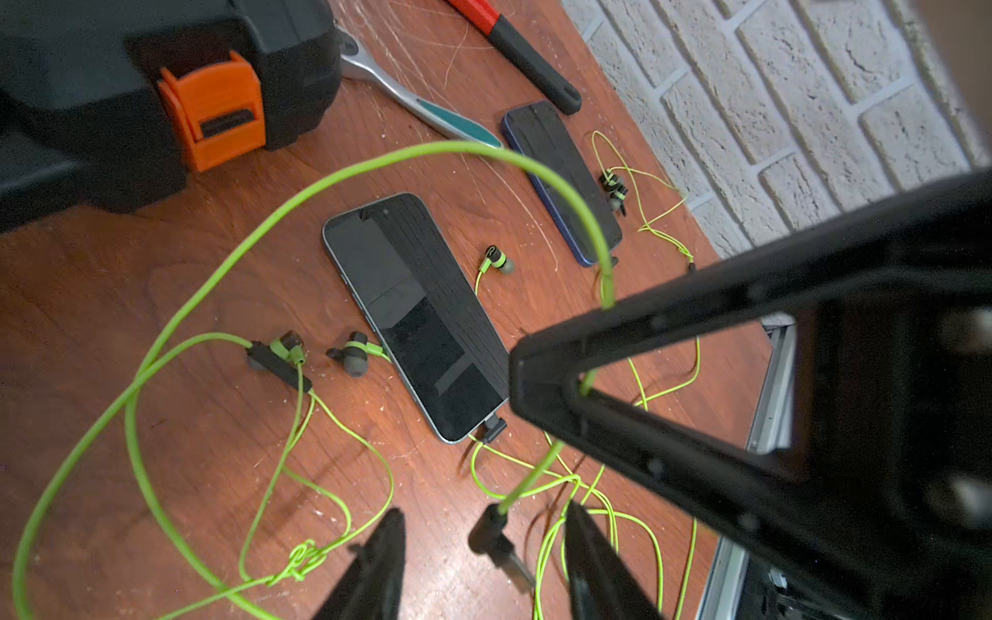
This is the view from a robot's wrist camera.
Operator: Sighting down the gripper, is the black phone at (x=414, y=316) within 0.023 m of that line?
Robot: No.
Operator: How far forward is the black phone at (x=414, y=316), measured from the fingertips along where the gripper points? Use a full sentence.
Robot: The fingertips would draw even with the black phone at (x=414, y=316) after a forward move of 13.1 cm.
